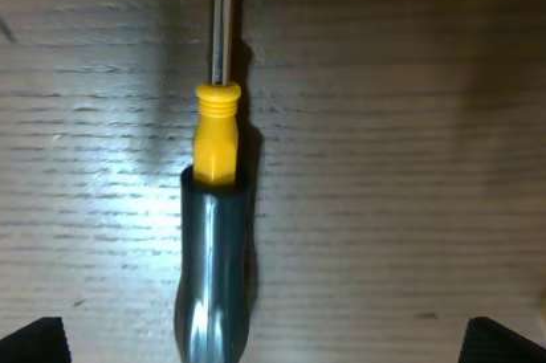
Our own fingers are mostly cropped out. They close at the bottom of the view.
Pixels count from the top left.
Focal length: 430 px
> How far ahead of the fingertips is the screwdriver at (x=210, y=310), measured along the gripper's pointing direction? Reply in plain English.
For the fingertips to be even with the screwdriver at (x=210, y=310), the arm must advance 28 millimeters.
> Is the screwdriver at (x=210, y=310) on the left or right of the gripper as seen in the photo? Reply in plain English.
Relative to the end effector, the screwdriver at (x=210, y=310) falls on the left.
